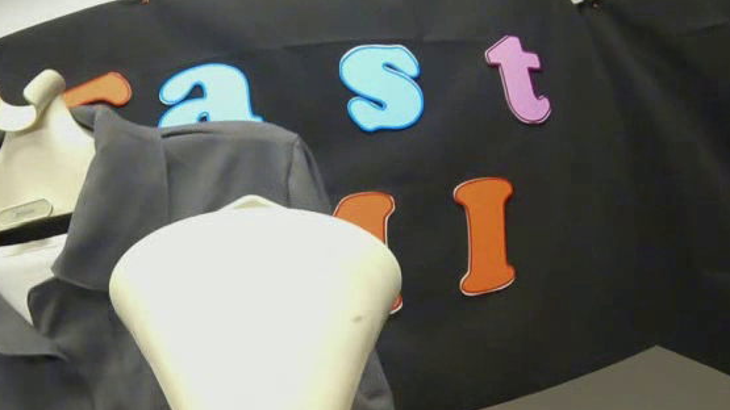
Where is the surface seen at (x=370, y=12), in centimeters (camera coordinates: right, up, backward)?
(4.4, 57.9, -100.2)

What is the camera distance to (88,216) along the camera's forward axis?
0.20 m

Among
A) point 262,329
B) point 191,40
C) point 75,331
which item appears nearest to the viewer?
point 262,329

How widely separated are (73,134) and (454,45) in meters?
1.04

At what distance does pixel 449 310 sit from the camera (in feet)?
3.44

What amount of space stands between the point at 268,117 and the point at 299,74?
0.14 metres

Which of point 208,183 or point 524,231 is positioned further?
point 524,231

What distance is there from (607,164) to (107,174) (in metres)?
1.34

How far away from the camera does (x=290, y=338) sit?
11.3 centimetres

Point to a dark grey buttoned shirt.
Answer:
(4, 375)

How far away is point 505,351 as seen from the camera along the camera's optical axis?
1.09m

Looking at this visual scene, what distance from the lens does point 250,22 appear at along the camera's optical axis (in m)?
0.92

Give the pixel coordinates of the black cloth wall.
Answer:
[664, 178]

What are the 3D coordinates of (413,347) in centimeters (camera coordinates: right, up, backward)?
(13.6, -40.7, -102.1)

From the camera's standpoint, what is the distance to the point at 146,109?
0.84 meters

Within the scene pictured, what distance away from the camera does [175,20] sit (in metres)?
0.87

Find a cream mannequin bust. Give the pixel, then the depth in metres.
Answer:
(30, 158), 0.220 metres

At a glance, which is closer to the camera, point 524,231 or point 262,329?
point 262,329

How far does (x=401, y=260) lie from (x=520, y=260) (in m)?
0.36

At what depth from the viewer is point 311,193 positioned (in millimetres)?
295

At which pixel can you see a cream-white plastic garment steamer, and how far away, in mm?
[263,362], 108 mm
